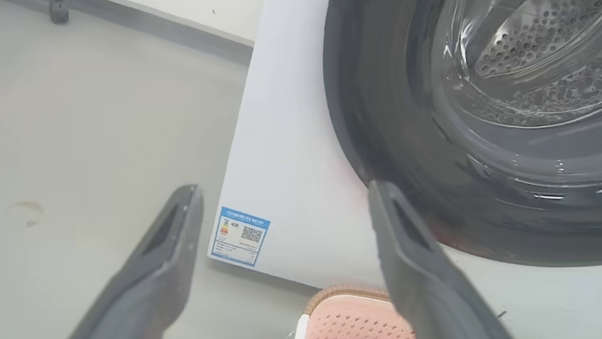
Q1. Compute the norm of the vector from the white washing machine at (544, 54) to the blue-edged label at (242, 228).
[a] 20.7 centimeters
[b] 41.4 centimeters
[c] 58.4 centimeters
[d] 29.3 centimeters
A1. b

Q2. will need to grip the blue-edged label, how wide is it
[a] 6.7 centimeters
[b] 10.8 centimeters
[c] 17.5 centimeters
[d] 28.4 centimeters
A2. a

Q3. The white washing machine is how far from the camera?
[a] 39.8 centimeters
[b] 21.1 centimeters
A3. a

